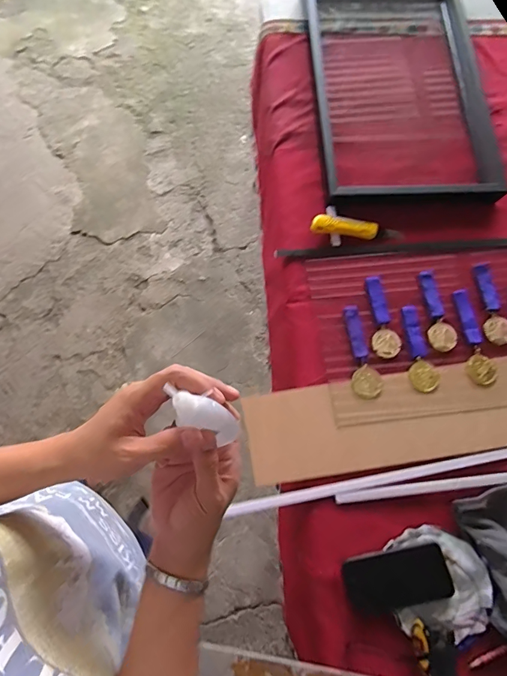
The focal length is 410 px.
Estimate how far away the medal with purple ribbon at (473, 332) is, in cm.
72.8
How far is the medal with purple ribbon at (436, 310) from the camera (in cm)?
74.3
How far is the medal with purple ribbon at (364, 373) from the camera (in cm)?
72.1
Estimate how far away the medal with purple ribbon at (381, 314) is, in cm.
74.4
